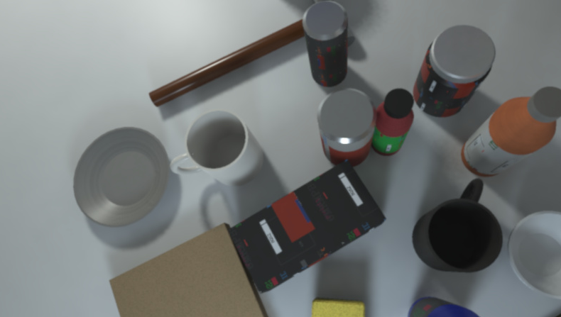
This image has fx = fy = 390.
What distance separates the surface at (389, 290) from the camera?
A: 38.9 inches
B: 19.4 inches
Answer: B
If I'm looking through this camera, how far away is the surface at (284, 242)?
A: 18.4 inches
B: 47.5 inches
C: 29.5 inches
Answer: A
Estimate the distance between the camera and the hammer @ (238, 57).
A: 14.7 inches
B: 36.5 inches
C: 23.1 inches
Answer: C
